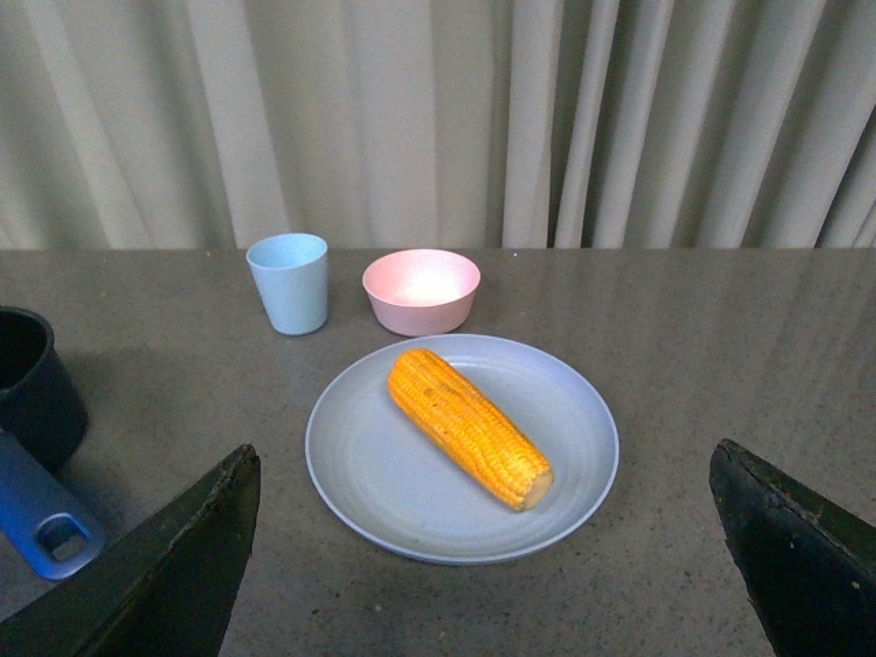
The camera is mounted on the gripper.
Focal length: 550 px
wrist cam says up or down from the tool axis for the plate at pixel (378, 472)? down
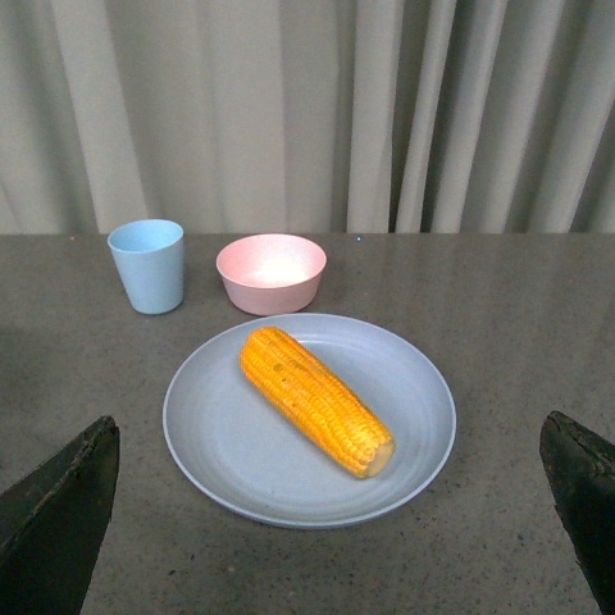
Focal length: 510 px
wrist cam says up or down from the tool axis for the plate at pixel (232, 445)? down
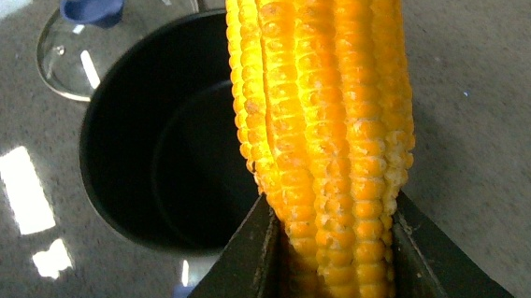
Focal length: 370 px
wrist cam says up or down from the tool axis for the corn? up
